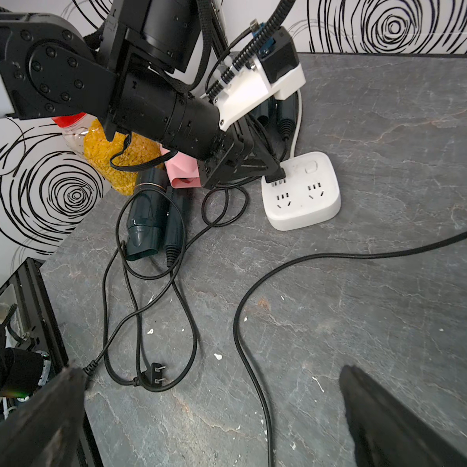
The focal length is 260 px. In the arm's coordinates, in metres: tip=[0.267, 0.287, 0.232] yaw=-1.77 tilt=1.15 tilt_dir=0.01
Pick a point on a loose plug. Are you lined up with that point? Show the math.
Loose plug: pixel (154, 373)
Spot straight below the gripper: (307, 419)
Error right in the image ≈ -0.185 m
Error up in the image ≈ 0.048 m
Image right, in the arm's axes = (cos(yaw), sin(yaw)) = (cos(-1.77), sin(-1.77)) = (-0.198, -0.980)
Image up, in the arm's axes = (-sin(yaw), cos(yaw)) = (0.980, -0.198)
Move = error right · image right + error up · image up = -0.185 · (-0.198, -0.980) + 0.048 · (0.980, -0.198) = (0.084, 0.172) m
Goal = tip + move = (0.267, 0.287) + (0.084, 0.172) = (0.351, 0.459) m
Distance to move = √(0.084² + 0.172²) = 0.191 m
Lined up (within 0.02 m)? 0.191 ≥ 0.02, so no
